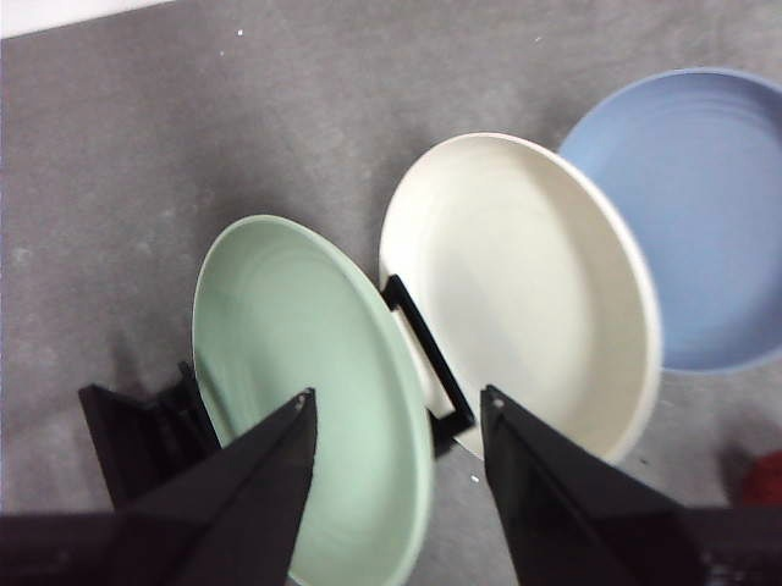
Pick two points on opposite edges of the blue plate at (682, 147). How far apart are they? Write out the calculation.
Physical size ≈ 20.0 cm
Edge pixels: (671, 72), (671, 369)
Apparent size = 369 − 72 = 297 px
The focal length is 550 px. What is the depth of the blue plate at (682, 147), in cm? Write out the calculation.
Depth = focal length × physical size ÷ apparent size = 550 × 20.0 ÷ 297 = 37.0 cm
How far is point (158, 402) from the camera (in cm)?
36.1
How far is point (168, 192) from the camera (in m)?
0.45
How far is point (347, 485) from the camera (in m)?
0.30
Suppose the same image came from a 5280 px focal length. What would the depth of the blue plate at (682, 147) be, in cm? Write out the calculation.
Depth = focal length × physical size ÷ apparent size = 5280 × 20.0 ÷ 297 = 355.6 cm
